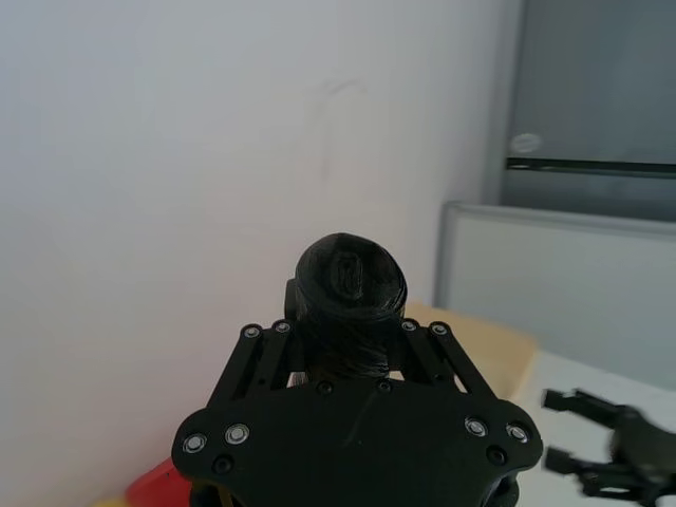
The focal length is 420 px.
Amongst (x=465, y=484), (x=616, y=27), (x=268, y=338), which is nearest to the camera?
(x=465, y=484)

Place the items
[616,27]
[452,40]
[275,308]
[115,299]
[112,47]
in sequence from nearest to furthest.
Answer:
[112,47]
[115,299]
[275,308]
[452,40]
[616,27]

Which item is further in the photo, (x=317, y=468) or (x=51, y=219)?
(x=51, y=219)

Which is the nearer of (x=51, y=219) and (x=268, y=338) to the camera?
(x=268, y=338)

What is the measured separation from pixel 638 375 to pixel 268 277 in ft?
2.48

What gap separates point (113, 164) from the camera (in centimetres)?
34.6

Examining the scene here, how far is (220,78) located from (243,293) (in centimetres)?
23.5

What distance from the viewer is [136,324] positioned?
0.40m

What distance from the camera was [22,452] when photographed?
1.126ft

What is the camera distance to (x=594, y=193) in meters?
1.02

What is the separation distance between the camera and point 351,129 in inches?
21.61

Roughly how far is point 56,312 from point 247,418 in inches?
12.29

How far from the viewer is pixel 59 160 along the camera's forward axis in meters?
0.32

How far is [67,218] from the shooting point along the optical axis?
33.1 cm

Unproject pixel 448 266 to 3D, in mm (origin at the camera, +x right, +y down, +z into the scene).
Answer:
(252, 26, 943)

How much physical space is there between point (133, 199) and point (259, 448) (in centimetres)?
32.4

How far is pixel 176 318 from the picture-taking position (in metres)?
0.43

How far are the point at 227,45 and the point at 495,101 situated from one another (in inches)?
27.96

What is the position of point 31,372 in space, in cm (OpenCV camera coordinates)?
(-25.2, 9.7, 33.9)

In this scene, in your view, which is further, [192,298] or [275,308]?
[275,308]

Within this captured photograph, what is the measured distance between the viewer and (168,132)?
0.37 m

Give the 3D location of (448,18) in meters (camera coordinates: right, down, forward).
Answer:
(0.181, -0.385, 0.671)

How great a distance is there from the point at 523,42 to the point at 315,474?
3.834 ft
